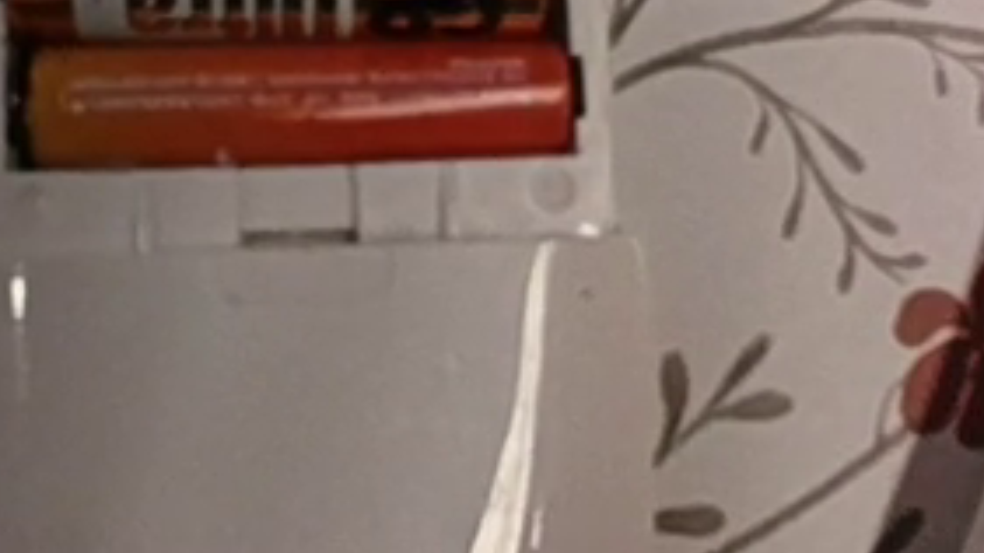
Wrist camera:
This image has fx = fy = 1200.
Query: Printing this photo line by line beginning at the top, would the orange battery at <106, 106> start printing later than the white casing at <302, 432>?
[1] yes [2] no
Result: 2
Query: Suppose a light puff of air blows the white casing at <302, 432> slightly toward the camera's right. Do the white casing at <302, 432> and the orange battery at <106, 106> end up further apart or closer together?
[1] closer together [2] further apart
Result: 2
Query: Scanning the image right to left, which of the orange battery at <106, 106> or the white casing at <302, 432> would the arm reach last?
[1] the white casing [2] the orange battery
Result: 2
